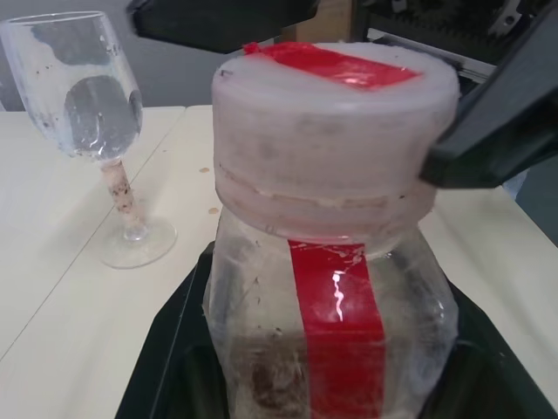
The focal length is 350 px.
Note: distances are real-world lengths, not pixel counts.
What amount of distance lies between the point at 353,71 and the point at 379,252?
0.033 metres

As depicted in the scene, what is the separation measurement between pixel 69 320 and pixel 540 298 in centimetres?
34.6

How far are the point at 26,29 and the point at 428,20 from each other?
0.698ft

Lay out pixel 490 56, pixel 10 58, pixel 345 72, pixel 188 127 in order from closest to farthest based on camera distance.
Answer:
pixel 345 72 < pixel 490 56 < pixel 10 58 < pixel 188 127

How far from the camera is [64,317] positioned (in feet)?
0.844

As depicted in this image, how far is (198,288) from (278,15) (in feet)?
0.274

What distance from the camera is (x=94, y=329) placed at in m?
0.247

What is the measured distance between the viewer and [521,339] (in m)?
0.221

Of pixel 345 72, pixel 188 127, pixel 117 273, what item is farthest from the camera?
pixel 188 127

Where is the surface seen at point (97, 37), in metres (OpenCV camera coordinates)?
(-0.113, -0.107, 0.210)

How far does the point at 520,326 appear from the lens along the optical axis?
0.753 ft

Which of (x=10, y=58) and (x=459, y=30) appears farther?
(x=10, y=58)

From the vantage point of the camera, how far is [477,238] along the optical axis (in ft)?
0.984

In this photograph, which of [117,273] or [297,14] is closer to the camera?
[297,14]

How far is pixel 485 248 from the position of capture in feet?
0.950

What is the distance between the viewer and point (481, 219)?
1.048 feet

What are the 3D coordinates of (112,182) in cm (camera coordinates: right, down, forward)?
(-13.4, -2.3, 27.6)

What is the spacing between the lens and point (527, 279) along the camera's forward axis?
26.0 cm

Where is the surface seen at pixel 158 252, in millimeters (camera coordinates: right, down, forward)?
(-108, 37, 306)

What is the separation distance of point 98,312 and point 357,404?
0.254 metres

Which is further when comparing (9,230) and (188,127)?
(188,127)

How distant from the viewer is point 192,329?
0.061 m

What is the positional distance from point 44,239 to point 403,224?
1.228ft
